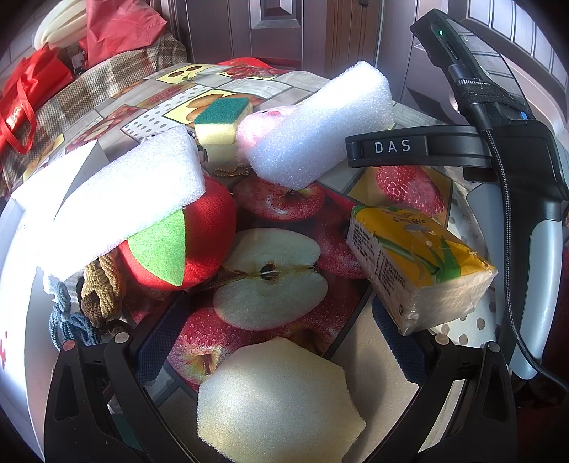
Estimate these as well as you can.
**Find the depth of pixel <274, 59>. Measure in mm. No need to be exact. Digits only.**
568

**Estimate how far from the lens the white foam block at pixel <125, 203> is. Measure in mm. No need to be exact. Digits only.**
64

**Estimate the camera's range to the fruit-print tablecloth at pixel <270, 281>. Measure in mm. No need to be exact. Digits only.**
117

**For this image, determine the depth of the yellow tissue pack at pixel <420, 264>. Measure in mm. No need to be exact. Digits only.**
65

**How far away does the red plush apple at pixel <199, 235> sit from the point where this was shot (mm)? No need to be exact. Digits only.**
87

**What's the 3D distance the white foam block at pixel <125, 203> to the fruit-print tablecloth at pixel <270, 281> (mm)? No need to be exact. Digits only.**
82

**Estimate how far from the lens the pink plush at pixel <254, 125> is. Measure in mm. No need to be exact. Digits only.**
137

